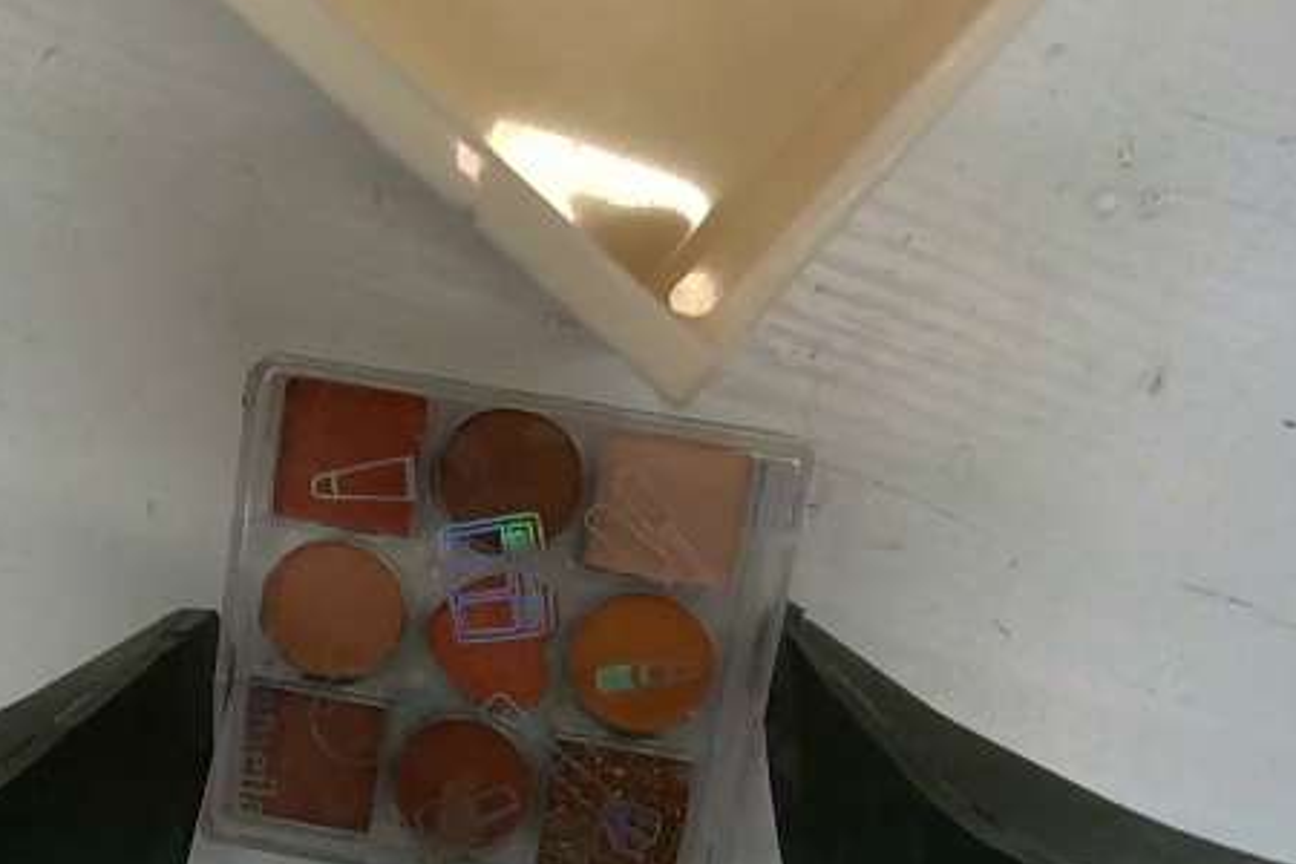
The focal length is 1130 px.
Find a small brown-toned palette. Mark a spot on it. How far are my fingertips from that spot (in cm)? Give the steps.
Where the fingertips would meet: at (491, 646), depth ≈ 14.9 cm
Small brown-toned palette: at (502, 603), depth ≈ 14.4 cm
Ahead = object depth − fingertip depth = 14.4 − 14.9 = -0.5 cm
Right of the fingertips ≈ 0.2 cm
Down from the fingertips ≈ -0.6 cm
Distance = √(ahead² + right² + down²) = √((-0.5)² + 0.2² + (-0.6)²) = 0.8 cm
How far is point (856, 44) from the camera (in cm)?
14.0
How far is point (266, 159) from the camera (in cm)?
14.4
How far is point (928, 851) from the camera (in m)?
0.088
